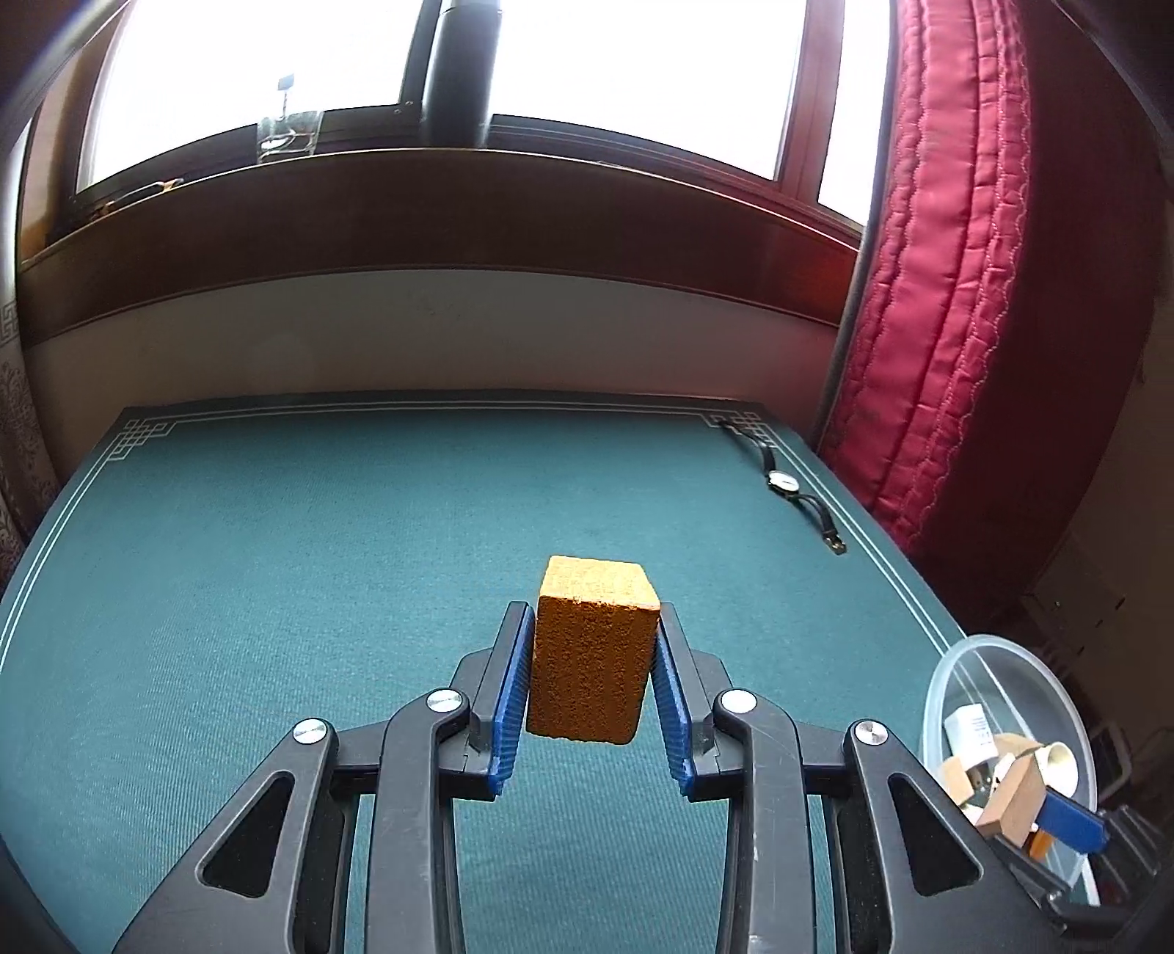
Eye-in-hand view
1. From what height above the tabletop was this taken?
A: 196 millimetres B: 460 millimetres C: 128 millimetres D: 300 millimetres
A
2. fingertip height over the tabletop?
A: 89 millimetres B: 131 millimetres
A
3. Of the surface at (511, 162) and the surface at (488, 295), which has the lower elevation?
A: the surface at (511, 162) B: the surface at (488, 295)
B
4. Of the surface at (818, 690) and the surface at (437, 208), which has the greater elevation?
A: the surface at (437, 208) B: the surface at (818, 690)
A
